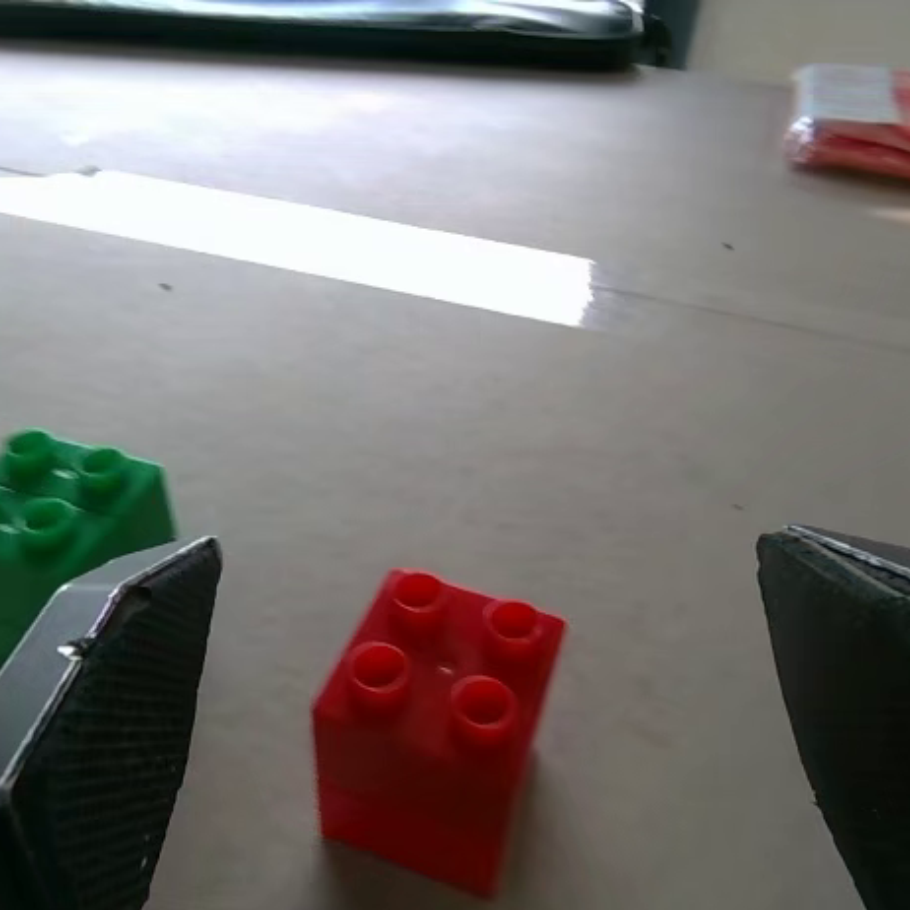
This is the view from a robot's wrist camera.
Which direction, as seen by the camera, would carry the red cube near (428, 704) away from the green cube near (52, 511) rather than toward it: right or left? right
If this photo were rotated 90 degrees clockwise, would the green cube near (52, 511) end up nearer the bottom or top? top
